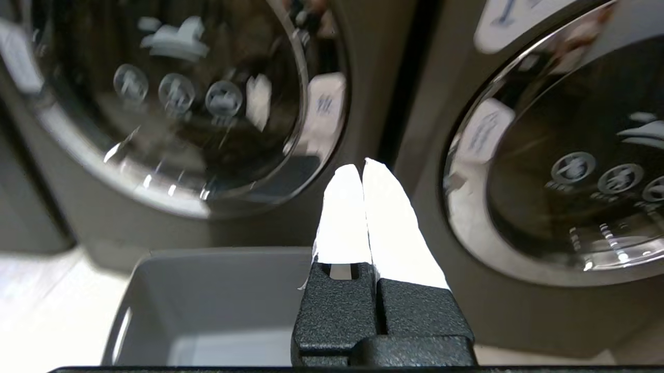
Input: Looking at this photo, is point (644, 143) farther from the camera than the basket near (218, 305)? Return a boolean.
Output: false
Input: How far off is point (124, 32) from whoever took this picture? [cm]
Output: approx. 48.7 centimetres
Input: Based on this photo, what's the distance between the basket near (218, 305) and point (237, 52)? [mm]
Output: approx. 523 millimetres
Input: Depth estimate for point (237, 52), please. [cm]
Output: approx. 49.4 centimetres
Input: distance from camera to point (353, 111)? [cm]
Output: approx. 53.5 centimetres
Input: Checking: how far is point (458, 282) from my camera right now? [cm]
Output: approx. 72.4 centimetres
